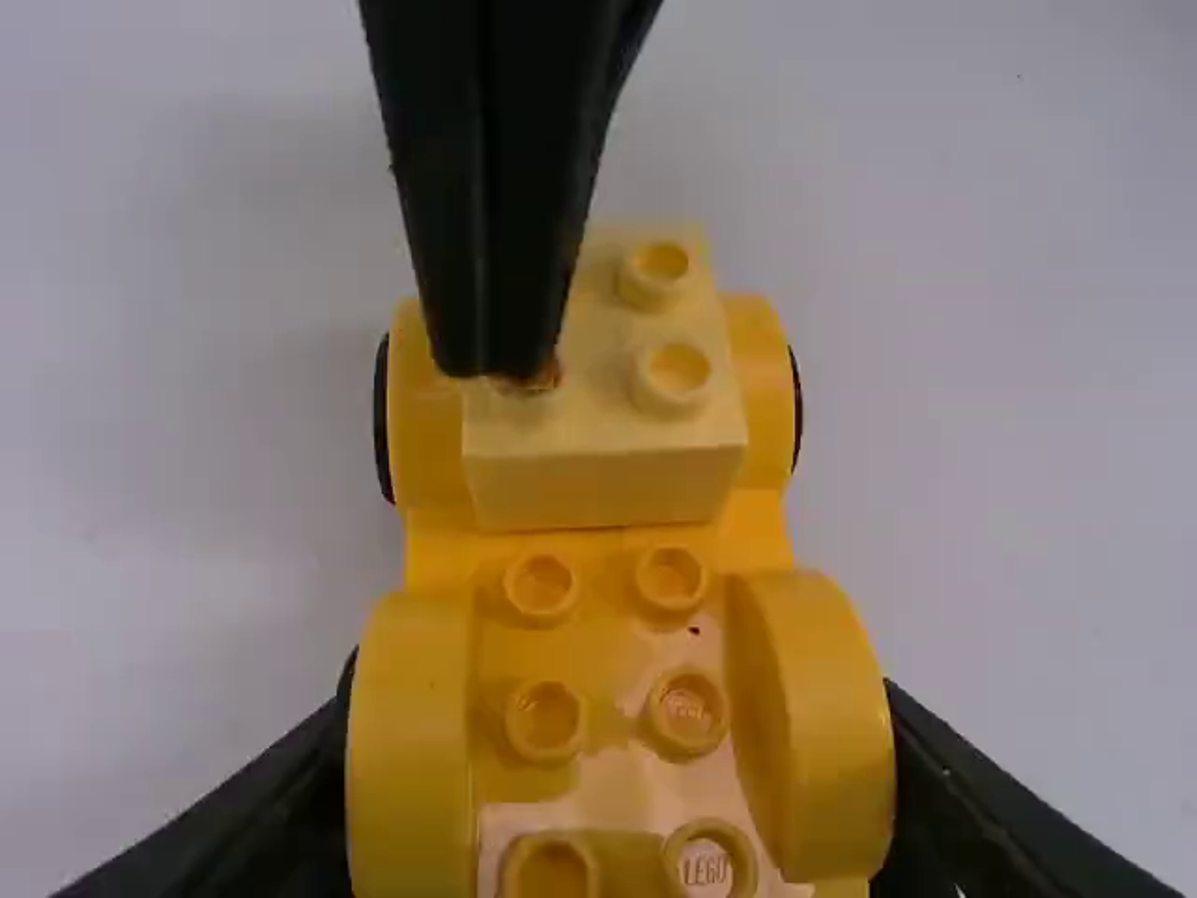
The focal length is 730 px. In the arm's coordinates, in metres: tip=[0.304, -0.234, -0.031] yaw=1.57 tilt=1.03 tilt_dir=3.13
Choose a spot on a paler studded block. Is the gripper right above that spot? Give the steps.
Paler studded block: pixel (603, 483)
Going straight down, the gripper lands at: (618, 721)
Error right in the picture ≈ -0.002 m
Error up in the picture ≈ 0.019 m
Picture right, in the arm's axes = (cos(yaw), sin(yaw)) = (cos(1.57), sin(1.57)) = (0.001, 1.000)
Picture up, in the arm's axes = (-sin(yaw), cos(yaw)) = (-1.000, 0.001)
Move = error right × picture right + error up × picture up = -0.002 × (0.001, 1.000) + 0.019 × (-1.000, 0.001) = (-0.019, -0.002) m
Target = tip + move = (0.304, -0.234) + (-0.019, -0.002) = (0.285, -0.236) m
Distance to move = √((-0.019)² + (-0.002)²) = 0.019 m
Lined up (within 0.02 m)? 0.019 < 0.02, so yes
